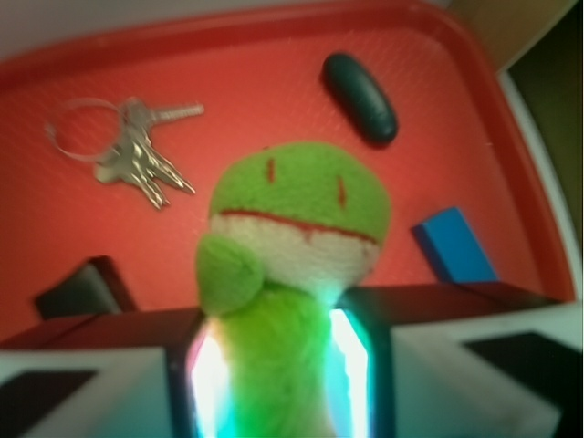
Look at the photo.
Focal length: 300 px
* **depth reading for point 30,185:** 0.180 meters
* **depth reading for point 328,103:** 0.211 meters
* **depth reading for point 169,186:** 0.188 meters
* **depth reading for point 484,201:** 0.209 meters
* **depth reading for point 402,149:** 0.210 meters
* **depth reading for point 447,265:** 0.180 meters
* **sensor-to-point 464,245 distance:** 0.184 meters
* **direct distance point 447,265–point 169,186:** 0.179 meters
